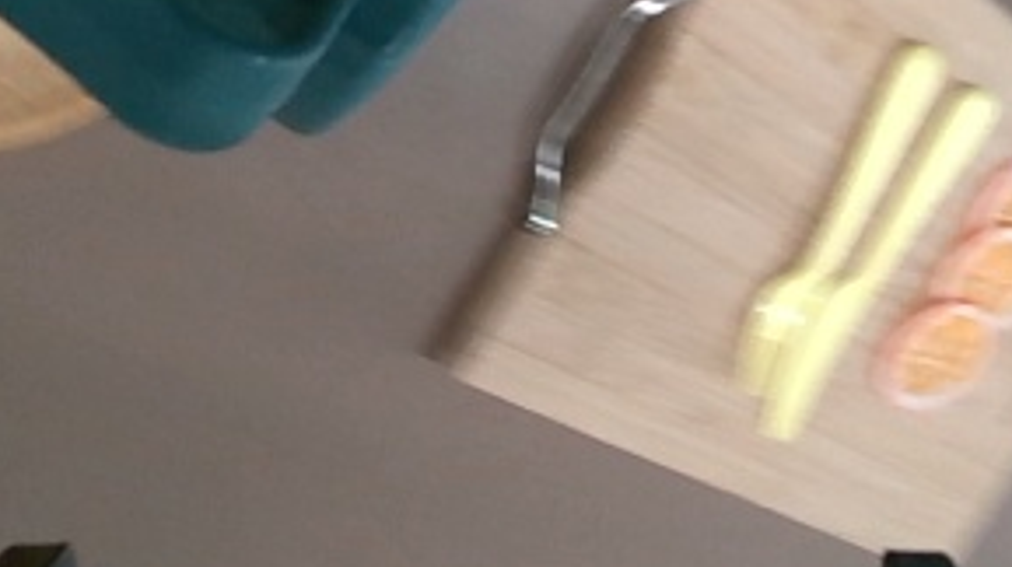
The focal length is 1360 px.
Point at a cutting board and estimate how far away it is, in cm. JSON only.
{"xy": [604, 327], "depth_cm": 52.6}
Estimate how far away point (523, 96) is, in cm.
49.6
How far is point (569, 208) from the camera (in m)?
0.500
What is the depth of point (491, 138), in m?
0.495
